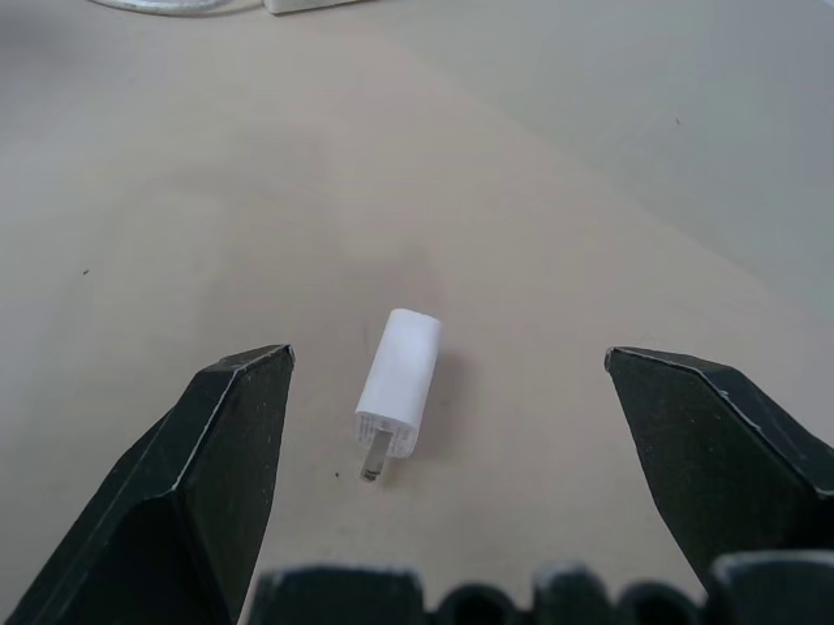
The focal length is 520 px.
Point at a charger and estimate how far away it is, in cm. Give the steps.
Position in the image: (402, 379)
Edge pixels: (364, 388), (423, 403)
Span in the image = sqrt((423 - 364)^2 + (403 - 388)^2) = 61 px
Actual span: about 1.9 cm
Depth = focal length * actual span / span in the image = 520 * 1.9 / 61 = 16.2 cm
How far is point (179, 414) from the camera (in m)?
0.068
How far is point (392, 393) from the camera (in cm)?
15.9
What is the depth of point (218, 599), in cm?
6.4
